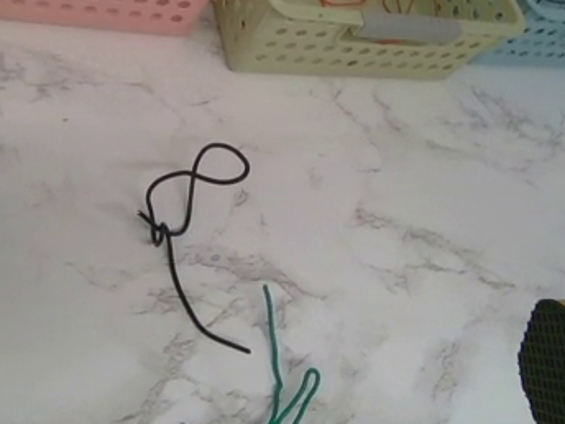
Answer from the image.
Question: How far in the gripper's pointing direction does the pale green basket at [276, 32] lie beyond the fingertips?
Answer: Approximately 31.7 cm.

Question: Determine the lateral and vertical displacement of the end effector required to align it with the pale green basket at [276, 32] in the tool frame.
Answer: 4.0 cm to the right / 7.1 cm down.

